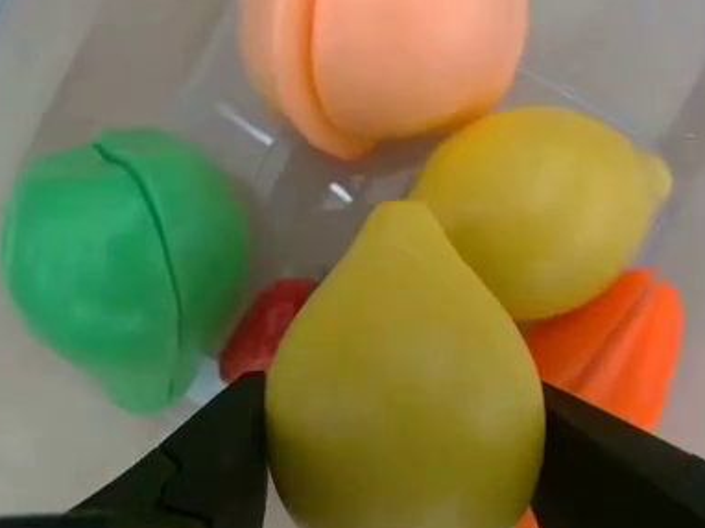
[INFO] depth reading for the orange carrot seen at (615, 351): 10.8 centimetres.
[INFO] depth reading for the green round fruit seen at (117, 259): 10.4 centimetres.
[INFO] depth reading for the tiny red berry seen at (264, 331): 11.8 centimetres.
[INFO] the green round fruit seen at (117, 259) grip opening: 4.7 centimetres.
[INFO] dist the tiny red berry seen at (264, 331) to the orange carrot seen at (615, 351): 6.6 centimetres.
